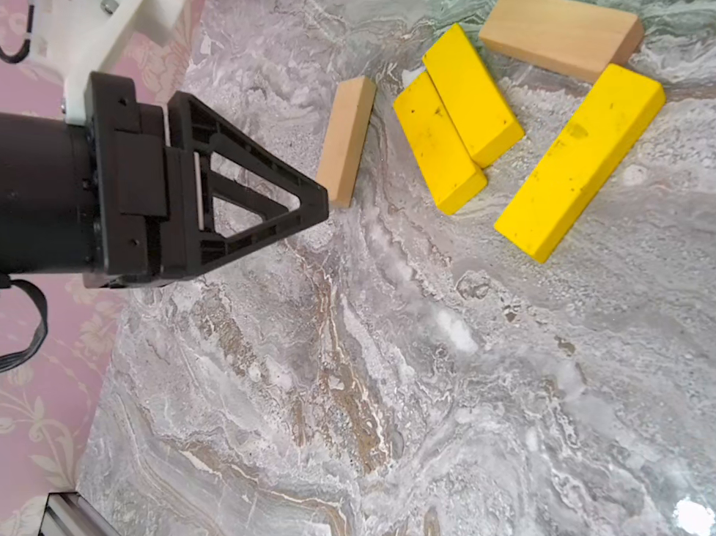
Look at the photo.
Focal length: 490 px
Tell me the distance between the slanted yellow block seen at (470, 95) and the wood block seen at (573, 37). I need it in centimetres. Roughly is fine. 6 cm
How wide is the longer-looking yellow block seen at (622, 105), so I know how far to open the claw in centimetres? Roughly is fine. 3 cm
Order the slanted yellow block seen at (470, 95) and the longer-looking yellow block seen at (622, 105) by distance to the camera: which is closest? the longer-looking yellow block
